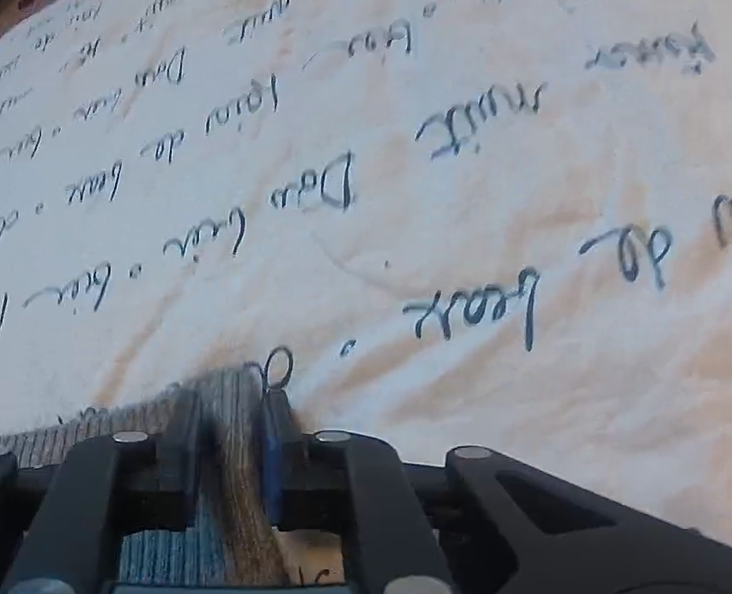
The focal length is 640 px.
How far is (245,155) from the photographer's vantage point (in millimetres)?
229

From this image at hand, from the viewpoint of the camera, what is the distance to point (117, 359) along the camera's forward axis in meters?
0.200

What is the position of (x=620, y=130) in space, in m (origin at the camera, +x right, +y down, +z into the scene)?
(0.070, -0.042, 0.157)

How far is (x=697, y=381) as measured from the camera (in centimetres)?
11.9

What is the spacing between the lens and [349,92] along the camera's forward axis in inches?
8.60

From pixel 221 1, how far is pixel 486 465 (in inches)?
11.61

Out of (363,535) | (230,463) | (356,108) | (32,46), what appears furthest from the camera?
(32,46)

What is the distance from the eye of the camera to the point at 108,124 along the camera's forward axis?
29.6cm

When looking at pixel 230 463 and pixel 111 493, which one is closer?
pixel 111 493

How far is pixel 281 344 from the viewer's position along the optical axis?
6.89 inches

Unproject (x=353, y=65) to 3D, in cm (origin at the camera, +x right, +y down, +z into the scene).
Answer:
(-0.3, -8.6, 22.6)

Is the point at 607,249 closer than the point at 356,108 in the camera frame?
Yes

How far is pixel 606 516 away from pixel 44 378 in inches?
7.97

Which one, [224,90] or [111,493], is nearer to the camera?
[111,493]

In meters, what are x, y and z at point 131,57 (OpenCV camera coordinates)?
(-0.129, -0.136, 0.323)

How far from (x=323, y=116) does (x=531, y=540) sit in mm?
179

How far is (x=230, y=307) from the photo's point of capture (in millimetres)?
192

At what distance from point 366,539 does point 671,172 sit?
0.396 feet

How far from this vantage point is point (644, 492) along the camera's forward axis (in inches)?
4.48

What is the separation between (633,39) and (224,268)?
0.149 m

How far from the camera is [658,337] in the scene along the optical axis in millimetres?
127

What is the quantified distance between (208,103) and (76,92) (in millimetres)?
129

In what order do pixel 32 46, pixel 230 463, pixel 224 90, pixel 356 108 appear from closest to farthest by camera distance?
pixel 230 463, pixel 356 108, pixel 224 90, pixel 32 46
